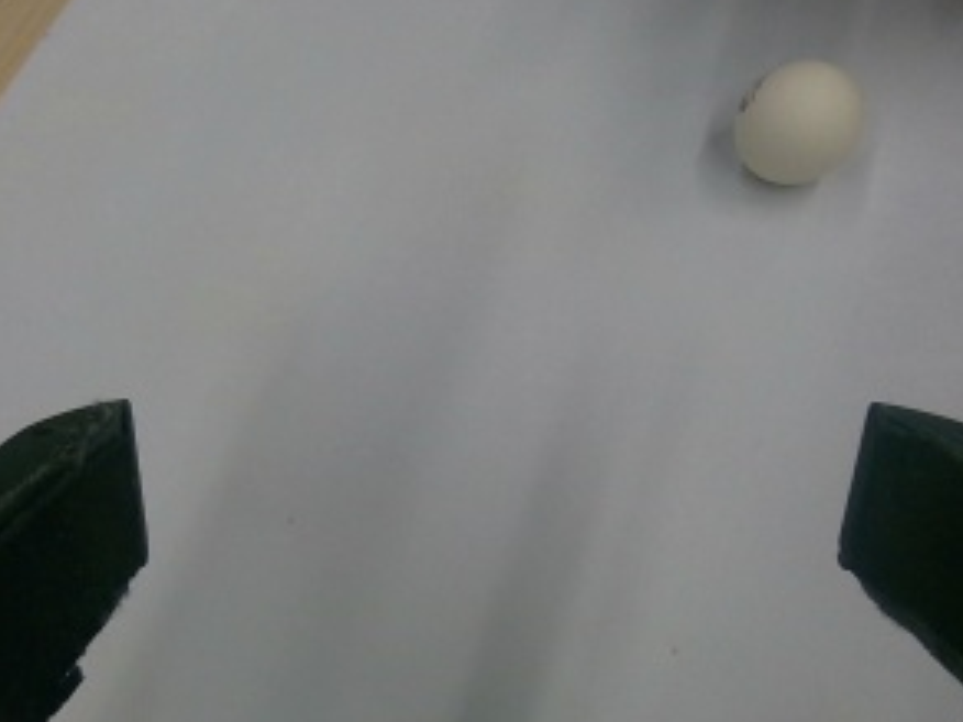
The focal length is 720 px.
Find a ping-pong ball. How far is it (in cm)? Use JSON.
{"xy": [799, 110], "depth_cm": 22.9}
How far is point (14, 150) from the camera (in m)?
0.349
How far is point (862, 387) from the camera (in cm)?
22.6
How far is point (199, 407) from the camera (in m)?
0.270
